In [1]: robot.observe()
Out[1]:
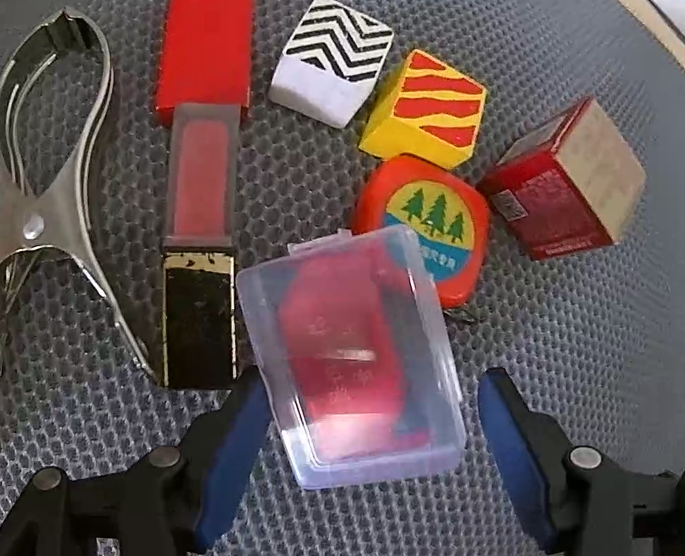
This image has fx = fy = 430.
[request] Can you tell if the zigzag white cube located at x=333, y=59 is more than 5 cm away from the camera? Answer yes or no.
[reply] yes
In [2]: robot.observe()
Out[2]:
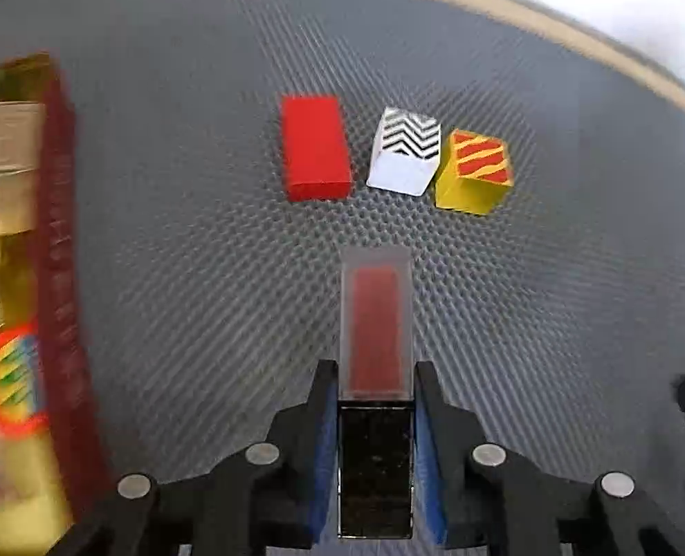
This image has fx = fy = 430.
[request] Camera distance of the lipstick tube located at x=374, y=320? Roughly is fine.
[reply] roughly 11 cm
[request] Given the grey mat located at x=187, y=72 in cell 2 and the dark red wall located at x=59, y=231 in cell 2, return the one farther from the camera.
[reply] the grey mat
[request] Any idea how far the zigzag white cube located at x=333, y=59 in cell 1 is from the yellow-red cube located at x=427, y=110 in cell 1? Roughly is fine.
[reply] roughly 4 cm
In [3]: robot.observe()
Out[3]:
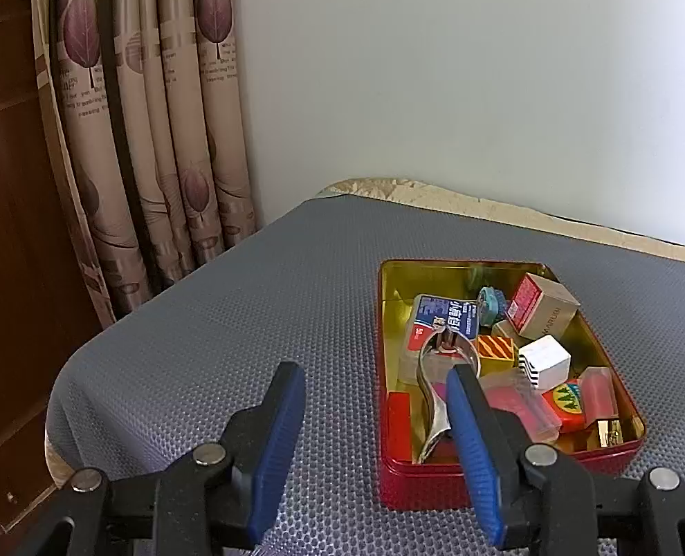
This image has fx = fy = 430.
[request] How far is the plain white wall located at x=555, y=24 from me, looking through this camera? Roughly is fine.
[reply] roughly 49 cm
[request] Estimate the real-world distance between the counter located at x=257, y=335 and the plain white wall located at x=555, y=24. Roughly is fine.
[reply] roughly 59 cm
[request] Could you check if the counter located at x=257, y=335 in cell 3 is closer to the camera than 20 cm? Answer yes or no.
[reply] no
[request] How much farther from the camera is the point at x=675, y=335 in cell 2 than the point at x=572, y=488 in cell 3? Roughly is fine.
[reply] 14 cm
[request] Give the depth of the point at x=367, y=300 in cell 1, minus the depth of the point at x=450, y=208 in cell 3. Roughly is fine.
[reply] -55 cm
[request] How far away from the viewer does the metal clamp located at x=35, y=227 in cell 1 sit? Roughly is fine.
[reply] roughly 10 cm
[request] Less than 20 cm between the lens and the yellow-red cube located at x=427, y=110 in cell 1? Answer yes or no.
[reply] yes
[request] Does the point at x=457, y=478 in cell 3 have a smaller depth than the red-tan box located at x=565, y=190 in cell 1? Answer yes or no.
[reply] no
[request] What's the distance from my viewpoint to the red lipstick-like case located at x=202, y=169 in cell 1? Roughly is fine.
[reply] roughly 12 cm
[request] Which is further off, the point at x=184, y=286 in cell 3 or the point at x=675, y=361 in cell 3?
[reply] the point at x=184, y=286 in cell 3
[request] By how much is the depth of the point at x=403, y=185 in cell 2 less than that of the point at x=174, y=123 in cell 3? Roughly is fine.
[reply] 53 cm
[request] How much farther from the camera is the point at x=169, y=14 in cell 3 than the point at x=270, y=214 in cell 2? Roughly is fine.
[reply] 43 cm
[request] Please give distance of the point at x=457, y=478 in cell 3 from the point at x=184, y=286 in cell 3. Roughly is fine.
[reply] roughly 38 cm
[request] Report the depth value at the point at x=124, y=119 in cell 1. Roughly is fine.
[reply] roughly 14 cm
